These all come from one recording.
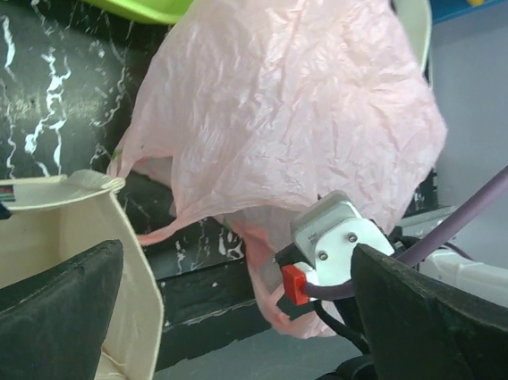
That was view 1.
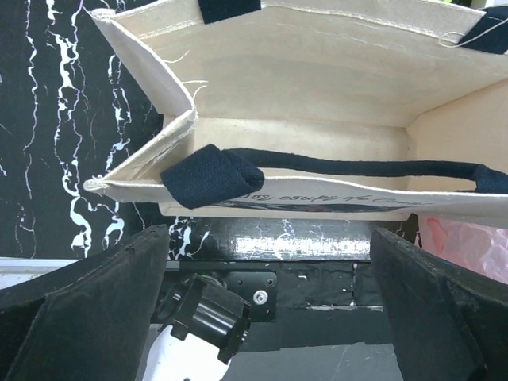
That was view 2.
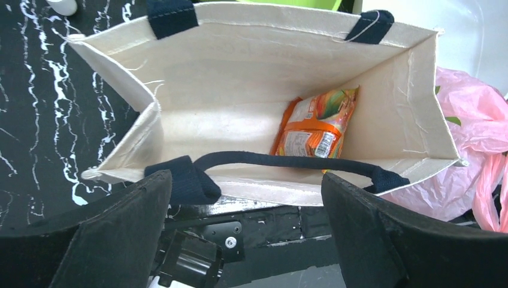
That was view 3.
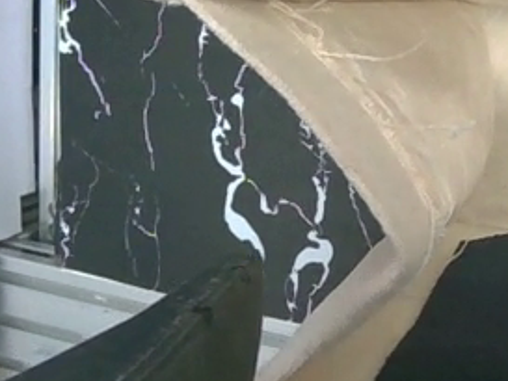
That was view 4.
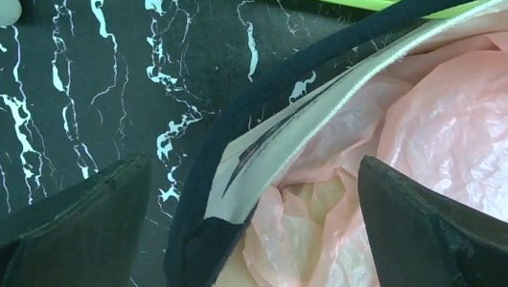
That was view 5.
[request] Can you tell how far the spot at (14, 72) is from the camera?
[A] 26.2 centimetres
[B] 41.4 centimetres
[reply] [B]
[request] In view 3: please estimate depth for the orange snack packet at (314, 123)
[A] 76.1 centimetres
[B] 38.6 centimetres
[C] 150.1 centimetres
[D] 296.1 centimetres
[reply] [B]
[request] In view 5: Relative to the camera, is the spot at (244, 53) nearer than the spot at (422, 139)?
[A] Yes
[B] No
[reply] [B]
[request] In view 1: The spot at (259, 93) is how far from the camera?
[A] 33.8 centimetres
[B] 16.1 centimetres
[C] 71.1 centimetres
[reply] [A]
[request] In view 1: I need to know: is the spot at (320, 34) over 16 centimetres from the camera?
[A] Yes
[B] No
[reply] [A]
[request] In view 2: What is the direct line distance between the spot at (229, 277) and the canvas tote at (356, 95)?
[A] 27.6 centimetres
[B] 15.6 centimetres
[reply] [A]
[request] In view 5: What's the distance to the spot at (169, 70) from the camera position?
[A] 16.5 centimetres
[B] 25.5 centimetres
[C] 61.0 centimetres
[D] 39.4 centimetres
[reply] [D]
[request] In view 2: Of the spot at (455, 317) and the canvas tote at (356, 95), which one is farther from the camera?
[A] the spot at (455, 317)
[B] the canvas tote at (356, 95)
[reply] [B]
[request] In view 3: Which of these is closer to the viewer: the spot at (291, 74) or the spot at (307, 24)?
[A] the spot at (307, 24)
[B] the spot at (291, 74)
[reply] [A]
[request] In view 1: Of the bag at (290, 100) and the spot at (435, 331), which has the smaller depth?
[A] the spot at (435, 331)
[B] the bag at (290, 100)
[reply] [A]
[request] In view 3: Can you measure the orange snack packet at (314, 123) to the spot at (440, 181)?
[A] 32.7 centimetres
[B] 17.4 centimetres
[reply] [B]
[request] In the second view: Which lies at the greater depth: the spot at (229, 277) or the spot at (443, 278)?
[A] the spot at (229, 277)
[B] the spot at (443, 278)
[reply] [A]
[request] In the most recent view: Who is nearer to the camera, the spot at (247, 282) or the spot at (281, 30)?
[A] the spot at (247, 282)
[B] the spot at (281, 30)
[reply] [A]
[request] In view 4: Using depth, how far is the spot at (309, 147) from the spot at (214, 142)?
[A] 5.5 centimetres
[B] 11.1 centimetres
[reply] [A]
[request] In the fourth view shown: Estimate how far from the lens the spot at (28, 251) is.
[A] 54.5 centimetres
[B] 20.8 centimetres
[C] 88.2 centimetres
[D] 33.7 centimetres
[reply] [A]
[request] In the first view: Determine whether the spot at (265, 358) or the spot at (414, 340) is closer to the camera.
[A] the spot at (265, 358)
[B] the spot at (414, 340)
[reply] [B]
